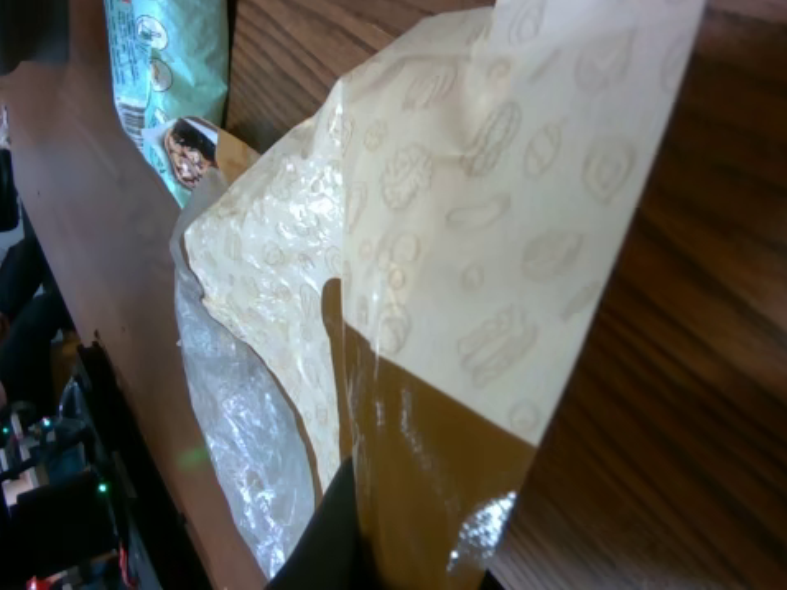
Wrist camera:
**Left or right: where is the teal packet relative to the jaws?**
left

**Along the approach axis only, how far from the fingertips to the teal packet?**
5.8in

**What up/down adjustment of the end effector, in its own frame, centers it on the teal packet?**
3.0in up

